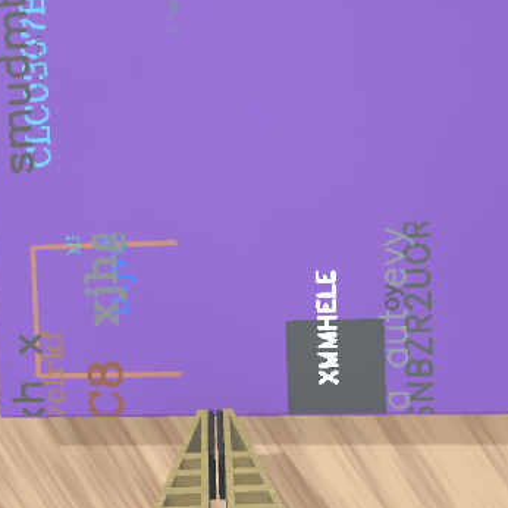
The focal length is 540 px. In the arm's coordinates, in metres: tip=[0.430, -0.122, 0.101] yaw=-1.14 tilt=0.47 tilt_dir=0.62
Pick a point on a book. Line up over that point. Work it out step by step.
Book: pixel (341, 168)
Going straight down, the gripper lands at: (222, 404)
Offset right in the image: about 0.036 m
Offset up in the image: about 0.071 m
Image right, in the arm's axes = (cos(yaw), sin(yaw)) = (cos(-1.14), sin(-1.14)) = (0.418, -0.909)
Image up, in the arm's axes = (-sin(yaw), cos(yaw)) = (0.909, 0.418)
Move = offset right * image right + offset up * image up = 0.036 * (0.418, -0.909) + 0.071 * (0.909, 0.418) = (0.080, -0.003) m
New position = tip + move = (0.430, -0.122) + (0.080, -0.003) = (0.510, -0.125) m
Distance to move = sqrt(0.080^2 + (-0.003)^2) = 0.080 m
Lined up before moving (within 0.02 m)? 0.080 >= 0.02, so no
